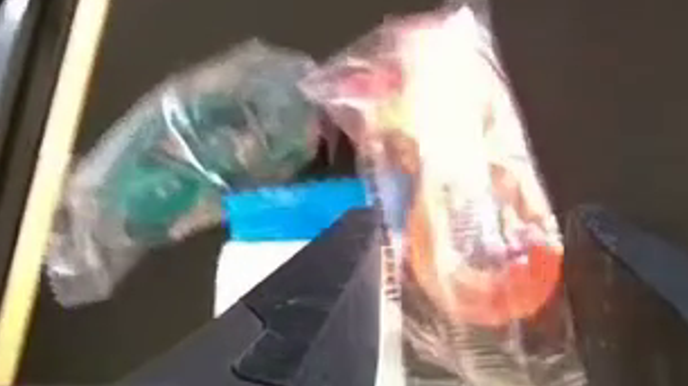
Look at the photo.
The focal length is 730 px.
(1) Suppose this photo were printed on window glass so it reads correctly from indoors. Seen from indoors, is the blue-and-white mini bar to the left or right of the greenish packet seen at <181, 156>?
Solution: Right
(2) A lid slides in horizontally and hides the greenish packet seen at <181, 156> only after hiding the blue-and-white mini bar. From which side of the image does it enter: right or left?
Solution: Right
